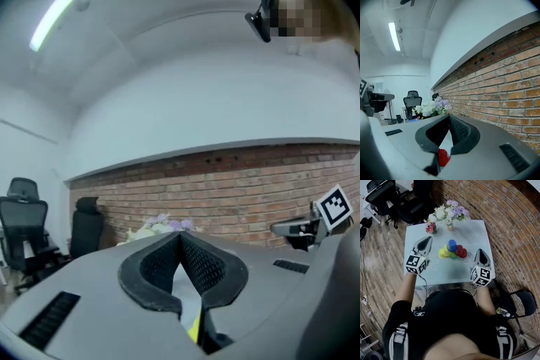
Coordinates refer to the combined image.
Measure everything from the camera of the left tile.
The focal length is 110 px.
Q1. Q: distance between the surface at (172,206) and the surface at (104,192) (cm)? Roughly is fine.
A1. 83 cm

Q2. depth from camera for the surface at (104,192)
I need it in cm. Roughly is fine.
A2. 102 cm

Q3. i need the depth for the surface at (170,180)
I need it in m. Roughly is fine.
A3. 0.79 m

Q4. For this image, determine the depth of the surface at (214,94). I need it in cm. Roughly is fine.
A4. 64 cm

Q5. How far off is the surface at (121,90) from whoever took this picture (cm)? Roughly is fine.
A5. 106 cm

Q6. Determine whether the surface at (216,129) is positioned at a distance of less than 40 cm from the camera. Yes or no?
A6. no

